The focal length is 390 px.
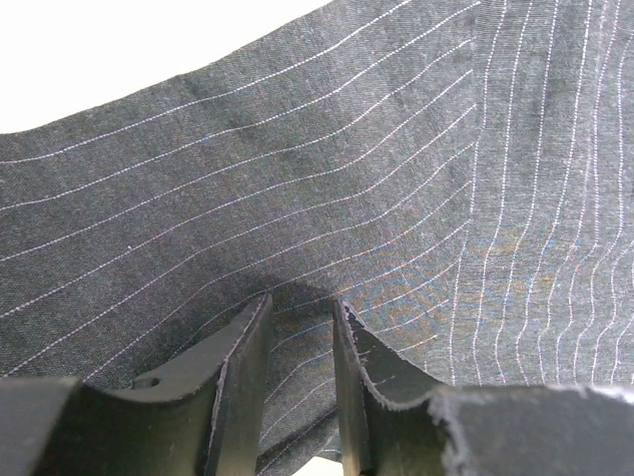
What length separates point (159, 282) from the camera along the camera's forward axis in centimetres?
12.4

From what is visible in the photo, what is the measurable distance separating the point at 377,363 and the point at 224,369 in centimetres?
3.2

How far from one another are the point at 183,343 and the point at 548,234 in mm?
146

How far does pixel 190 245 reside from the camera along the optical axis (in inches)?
5.10

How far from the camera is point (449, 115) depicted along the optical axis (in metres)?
0.147

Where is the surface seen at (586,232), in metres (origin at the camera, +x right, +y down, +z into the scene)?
(0.114, -0.002, 0.161)

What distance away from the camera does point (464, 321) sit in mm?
164

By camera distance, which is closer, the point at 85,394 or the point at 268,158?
the point at 85,394

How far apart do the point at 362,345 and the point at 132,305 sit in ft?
0.234

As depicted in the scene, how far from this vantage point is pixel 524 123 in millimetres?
148

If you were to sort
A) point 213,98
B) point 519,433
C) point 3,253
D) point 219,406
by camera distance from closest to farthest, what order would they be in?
point 519,433 → point 219,406 → point 3,253 → point 213,98

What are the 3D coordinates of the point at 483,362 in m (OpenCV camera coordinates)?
(0.073, 0.055, 0.170)

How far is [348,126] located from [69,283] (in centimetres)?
10.0

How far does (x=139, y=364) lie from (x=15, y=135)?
0.077 metres

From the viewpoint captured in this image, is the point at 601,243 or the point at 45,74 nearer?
the point at 45,74

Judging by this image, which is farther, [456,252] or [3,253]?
[456,252]

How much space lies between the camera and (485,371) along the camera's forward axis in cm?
17.1

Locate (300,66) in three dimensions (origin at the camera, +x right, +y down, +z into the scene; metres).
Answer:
(-0.005, -0.057, 0.130)

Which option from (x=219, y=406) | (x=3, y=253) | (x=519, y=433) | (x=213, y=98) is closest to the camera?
(x=519, y=433)

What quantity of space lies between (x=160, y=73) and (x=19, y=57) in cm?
4.0

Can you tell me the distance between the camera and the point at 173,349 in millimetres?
124

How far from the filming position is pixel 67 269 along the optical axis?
0.369 feet

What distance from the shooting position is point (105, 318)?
11.5 cm
